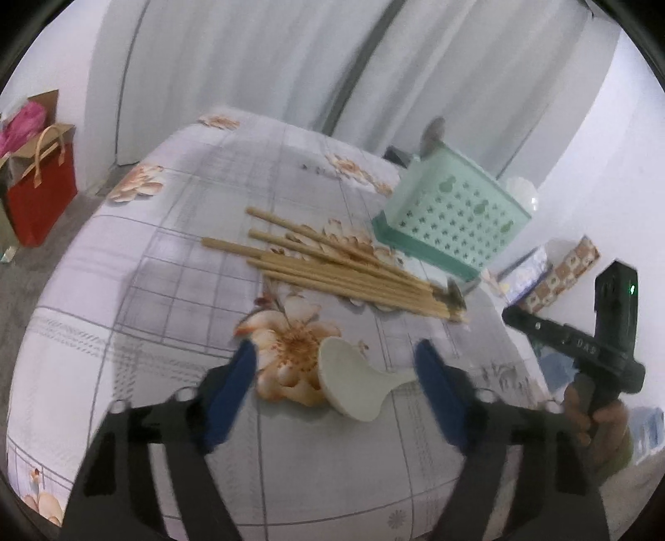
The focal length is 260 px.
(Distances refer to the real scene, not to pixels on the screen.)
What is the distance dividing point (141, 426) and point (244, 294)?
132mm

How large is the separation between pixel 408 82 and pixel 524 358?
1095 millimetres

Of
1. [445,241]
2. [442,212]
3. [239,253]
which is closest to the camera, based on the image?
[239,253]

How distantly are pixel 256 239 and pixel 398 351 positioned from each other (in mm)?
158

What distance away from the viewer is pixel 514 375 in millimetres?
252

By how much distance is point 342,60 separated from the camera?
0.736 metres

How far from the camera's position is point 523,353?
295 millimetres

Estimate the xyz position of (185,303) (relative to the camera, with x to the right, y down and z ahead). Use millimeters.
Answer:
(-98, 15, 150)

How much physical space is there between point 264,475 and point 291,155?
0.420m

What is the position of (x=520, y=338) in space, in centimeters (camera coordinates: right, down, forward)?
(30.0, 9.3, 32.0)

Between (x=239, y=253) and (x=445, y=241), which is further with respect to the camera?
(x=445, y=241)

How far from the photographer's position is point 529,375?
26.8cm

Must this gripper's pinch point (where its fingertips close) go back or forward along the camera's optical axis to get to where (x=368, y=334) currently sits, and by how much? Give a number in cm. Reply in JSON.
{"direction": "forward", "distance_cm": 7.3}

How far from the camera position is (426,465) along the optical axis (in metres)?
0.142

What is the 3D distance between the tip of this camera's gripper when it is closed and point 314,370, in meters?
0.043

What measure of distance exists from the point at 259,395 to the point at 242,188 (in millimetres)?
221

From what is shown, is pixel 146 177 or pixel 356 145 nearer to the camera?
pixel 146 177

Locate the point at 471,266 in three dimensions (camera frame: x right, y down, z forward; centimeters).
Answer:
(20.4, -2.0, 33.8)

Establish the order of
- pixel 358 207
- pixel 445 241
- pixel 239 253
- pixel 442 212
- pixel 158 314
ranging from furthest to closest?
pixel 358 207 > pixel 445 241 > pixel 442 212 > pixel 239 253 > pixel 158 314

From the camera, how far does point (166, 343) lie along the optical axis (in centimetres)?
12.7

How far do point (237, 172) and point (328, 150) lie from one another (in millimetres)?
267

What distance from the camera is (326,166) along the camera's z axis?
410mm

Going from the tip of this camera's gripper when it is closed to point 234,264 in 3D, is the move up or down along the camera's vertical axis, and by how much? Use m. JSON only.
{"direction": "up", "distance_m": 0.047}

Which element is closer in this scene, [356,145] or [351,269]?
[351,269]

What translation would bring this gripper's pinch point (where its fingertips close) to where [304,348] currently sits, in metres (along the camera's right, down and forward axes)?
(-0.019, 0.012, 0.040)

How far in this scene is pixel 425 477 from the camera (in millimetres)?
134

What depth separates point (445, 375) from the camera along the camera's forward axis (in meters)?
0.088
